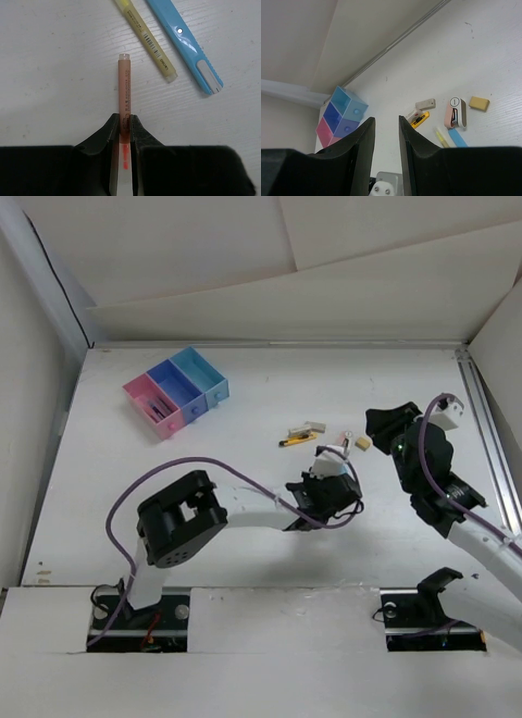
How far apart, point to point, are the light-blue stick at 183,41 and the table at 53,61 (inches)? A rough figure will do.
Approximately 5 inches.
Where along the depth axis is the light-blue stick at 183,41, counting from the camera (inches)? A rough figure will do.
Approximately 6 inches.
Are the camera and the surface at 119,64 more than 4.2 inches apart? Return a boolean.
True
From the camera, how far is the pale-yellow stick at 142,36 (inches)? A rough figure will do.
Approximately 6 inches.
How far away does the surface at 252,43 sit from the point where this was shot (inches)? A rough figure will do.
Approximately 6 inches.
